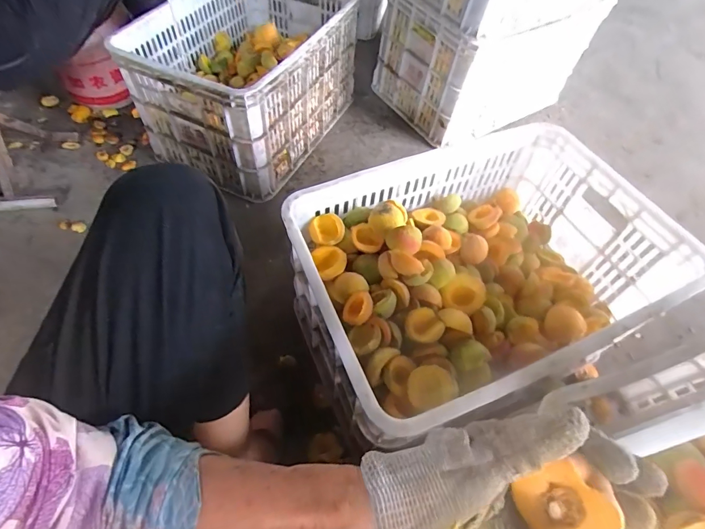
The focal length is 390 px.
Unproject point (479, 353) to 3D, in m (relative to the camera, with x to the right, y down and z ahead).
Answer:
(0.162, 0.112, 0.510)

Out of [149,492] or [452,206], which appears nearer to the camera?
[149,492]

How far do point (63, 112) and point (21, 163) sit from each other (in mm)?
220

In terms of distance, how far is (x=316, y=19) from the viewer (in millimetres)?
1019

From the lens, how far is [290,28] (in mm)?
1082

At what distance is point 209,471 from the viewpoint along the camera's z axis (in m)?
0.258

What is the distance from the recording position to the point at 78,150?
0.901 meters

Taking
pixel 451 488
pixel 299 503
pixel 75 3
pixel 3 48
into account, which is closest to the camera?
pixel 451 488

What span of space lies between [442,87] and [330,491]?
954 mm

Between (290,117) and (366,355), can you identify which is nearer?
(366,355)

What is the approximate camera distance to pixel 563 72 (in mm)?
1075

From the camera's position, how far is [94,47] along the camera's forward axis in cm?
82.8

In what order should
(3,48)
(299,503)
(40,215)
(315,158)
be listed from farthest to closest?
(315,158) > (40,215) > (3,48) > (299,503)

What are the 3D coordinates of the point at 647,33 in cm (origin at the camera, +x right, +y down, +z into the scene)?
(119.2, -93.9, 160.9)

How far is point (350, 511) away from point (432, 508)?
0.045 metres

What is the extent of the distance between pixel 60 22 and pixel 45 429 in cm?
71.1

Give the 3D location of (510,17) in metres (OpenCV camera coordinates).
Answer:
(0.325, -0.509, 0.805)

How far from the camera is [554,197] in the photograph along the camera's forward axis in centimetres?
71.2

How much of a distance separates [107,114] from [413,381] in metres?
1.015

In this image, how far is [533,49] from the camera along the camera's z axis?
3.066ft

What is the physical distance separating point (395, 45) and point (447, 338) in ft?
2.741

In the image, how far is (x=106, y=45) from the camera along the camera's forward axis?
0.686 meters

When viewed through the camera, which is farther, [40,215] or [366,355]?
[40,215]
